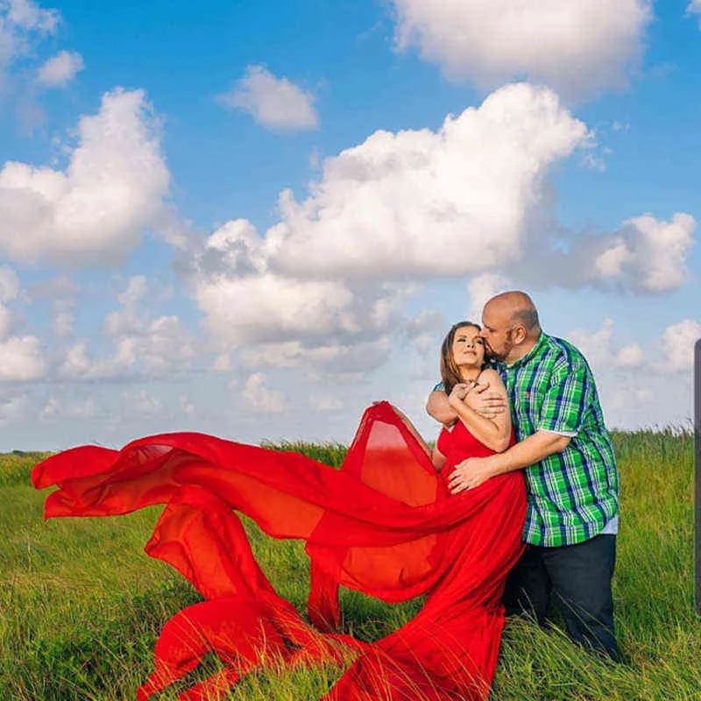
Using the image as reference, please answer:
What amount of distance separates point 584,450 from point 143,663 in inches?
133

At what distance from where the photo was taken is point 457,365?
5.34 m

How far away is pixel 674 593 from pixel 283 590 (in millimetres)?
3391

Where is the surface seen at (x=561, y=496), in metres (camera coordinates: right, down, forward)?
(1.31, 0.91, 5.39)

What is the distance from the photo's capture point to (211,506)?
5805 millimetres

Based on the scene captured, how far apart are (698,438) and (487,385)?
1.42 meters

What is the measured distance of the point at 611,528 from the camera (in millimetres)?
5453

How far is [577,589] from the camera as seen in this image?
5492mm

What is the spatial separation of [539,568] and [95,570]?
5.50 metres

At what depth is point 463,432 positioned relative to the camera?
5418mm

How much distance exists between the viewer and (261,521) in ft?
18.4

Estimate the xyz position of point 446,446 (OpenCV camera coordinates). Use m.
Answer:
(0.63, 0.63, 5.65)

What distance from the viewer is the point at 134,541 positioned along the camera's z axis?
11711mm

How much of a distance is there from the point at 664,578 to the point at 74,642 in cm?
490

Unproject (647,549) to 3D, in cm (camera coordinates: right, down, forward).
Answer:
(288, 193, 838)

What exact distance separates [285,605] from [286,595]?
215cm

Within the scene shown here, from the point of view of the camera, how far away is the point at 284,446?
709 inches

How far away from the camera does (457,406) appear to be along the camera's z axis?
5168 millimetres
